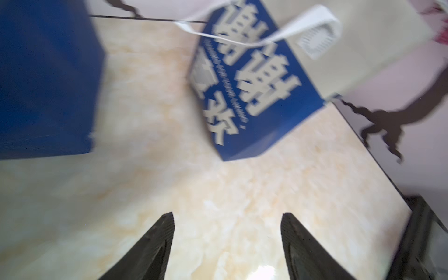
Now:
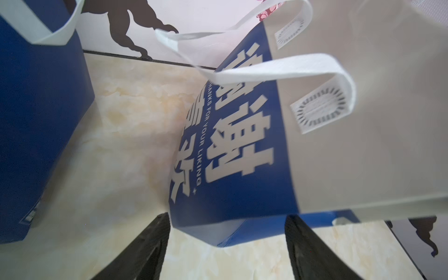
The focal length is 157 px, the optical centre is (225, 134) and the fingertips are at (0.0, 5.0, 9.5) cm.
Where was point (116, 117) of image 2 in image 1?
[127, 70]
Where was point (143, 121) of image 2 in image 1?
[150, 73]
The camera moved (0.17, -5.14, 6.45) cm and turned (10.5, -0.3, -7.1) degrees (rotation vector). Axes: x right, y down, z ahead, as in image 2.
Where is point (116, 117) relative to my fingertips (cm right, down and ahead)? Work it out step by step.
Match in image 1: (127, 70)
Lens distortion: small, but non-square pixels can throw off triangulation
Depth by eye ~ 24.9 cm
Right of the camera = (x - centre x) * depth / focal length = (116 - 225) * 24.9 / 157 = -17.3 cm
Down from the camera = (y - centre y) * depth / focal length = (117 - 134) * 24.9 / 157 = -2.7 cm
From the fingertips = (right, down, depth) - fingertips = (-17.3, -2.7, 24.9) - (0.0, 5.0, 9.5) = (-17.3, -7.7, 15.4) cm
Would the fingertips close on that exact spot? no
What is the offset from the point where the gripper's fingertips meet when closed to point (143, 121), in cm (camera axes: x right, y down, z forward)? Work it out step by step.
Match in image 1: (150, 73)
Lens distortion: small, but non-square pixels can throw off triangulation
Depth by eye ~ 26.4 cm
Right of the camera ~ -13.8 cm
Down from the camera ~ -2.0 cm
From the fingertips = (right, down, depth) - fingertips = (-13.8, -2.0, 26.4) - (0.0, 5.0, 9.5) = (-13.8, -7.0, 16.9) cm
Would the fingertips close on that exact spot? no
